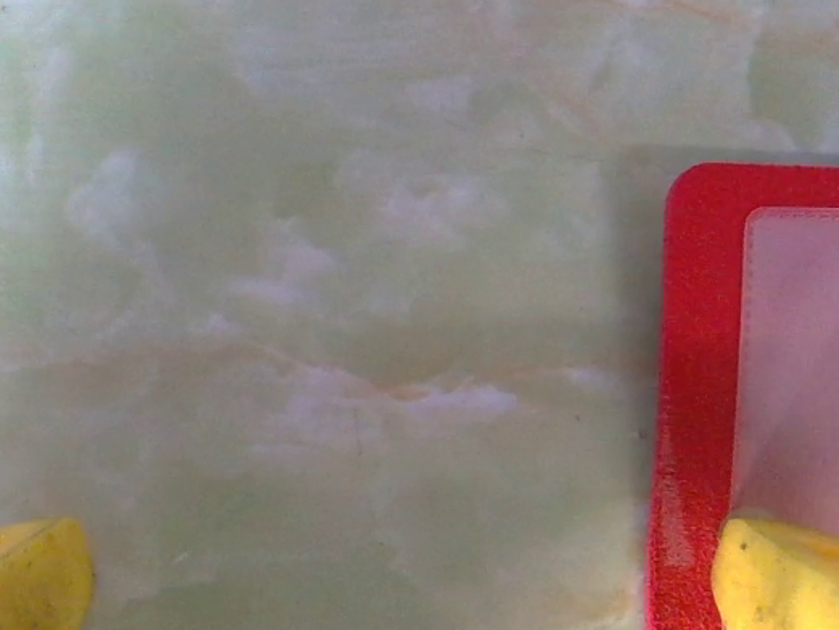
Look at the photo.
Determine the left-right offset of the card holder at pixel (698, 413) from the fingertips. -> 4.4 centimeters to the right or so.
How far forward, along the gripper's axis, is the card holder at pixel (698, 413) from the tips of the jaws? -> 0.6 centimeters more.
